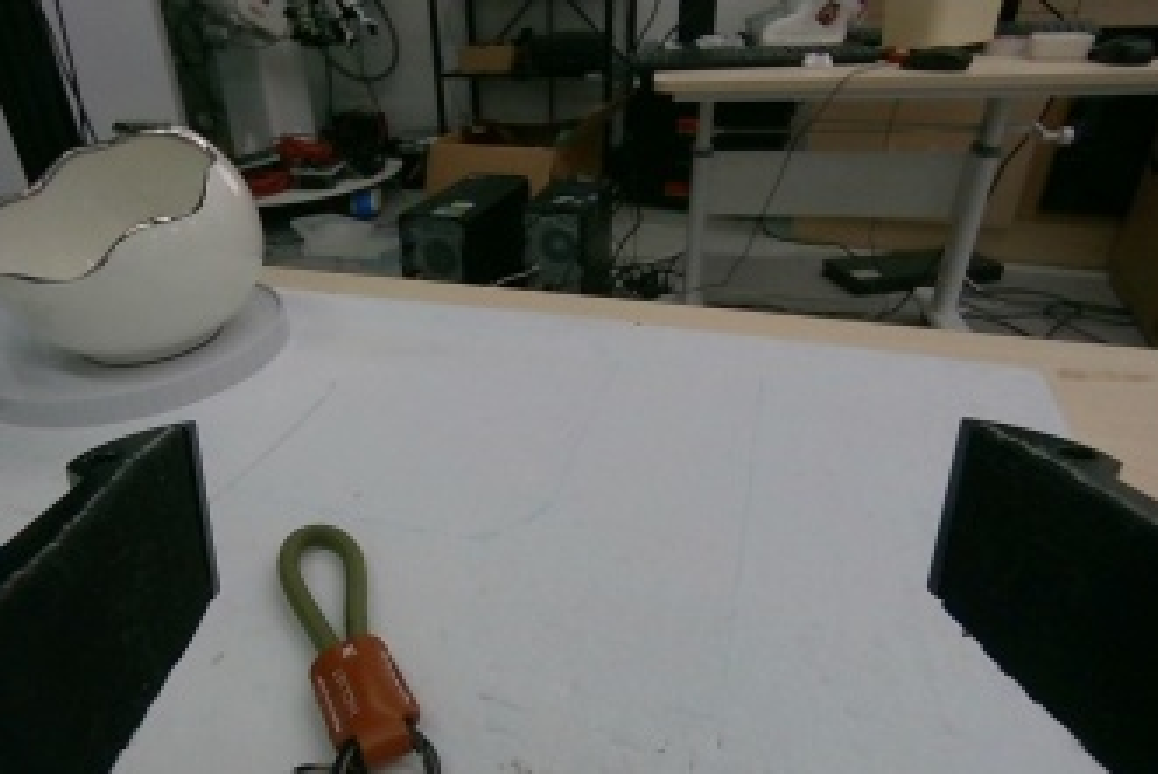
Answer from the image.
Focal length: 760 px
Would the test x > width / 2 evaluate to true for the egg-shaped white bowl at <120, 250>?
no
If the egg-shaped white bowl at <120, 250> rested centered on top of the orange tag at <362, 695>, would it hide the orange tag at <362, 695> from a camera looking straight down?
yes
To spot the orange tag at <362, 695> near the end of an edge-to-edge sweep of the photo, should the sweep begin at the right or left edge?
right
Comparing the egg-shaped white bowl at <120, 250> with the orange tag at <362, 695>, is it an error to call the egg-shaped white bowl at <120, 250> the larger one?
no
